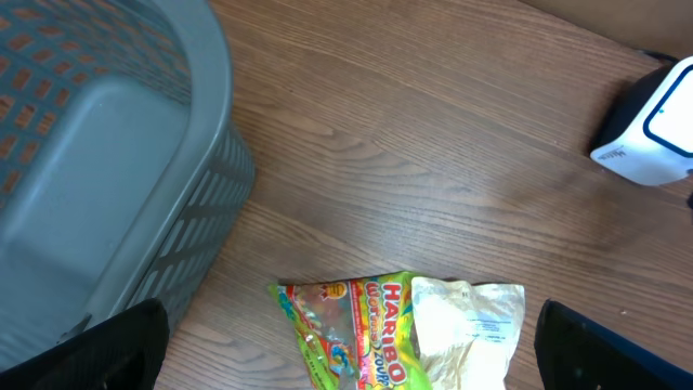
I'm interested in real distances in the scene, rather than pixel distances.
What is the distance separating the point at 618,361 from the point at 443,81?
430mm

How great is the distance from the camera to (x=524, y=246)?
0.438 metres

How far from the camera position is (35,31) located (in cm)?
32.3

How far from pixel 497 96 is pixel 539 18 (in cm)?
12.1

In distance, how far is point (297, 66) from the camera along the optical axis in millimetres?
448

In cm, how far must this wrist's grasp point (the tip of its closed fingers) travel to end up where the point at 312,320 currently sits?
32.3

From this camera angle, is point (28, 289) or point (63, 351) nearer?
point (63, 351)

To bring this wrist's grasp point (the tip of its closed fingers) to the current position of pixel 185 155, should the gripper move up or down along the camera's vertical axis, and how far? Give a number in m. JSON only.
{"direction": "up", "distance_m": 0.053}

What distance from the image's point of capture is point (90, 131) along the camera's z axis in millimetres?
436

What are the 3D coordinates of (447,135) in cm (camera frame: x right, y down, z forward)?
(12.4, -7.7, 44.5)

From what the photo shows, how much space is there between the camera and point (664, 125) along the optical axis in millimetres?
378

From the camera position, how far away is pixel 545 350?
8.4cm

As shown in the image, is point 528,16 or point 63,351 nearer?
point 63,351

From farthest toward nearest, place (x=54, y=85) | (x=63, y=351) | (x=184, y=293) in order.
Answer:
1. (x=54, y=85)
2. (x=184, y=293)
3. (x=63, y=351)

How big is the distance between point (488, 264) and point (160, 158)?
42.8 centimetres

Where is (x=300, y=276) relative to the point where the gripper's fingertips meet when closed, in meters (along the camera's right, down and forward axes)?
(-0.060, 0.064, 0.336)

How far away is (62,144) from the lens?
433 mm

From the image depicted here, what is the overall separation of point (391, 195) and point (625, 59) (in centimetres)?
35.7

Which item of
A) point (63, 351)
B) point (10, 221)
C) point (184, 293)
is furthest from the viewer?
point (10, 221)

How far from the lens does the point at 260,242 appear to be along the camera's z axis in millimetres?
433

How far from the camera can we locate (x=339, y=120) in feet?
1.457

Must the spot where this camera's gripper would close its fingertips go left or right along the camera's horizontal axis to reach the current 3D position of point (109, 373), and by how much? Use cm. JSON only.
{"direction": "left", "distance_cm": 5.0}

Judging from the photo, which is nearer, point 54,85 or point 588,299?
point 54,85

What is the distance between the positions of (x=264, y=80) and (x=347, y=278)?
0.884 ft

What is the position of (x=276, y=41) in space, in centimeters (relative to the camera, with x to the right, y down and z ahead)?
(-9.4, -19.9, 44.9)

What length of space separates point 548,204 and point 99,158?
566 millimetres

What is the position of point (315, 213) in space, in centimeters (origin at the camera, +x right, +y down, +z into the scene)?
(-4.3, 2.1, 43.6)
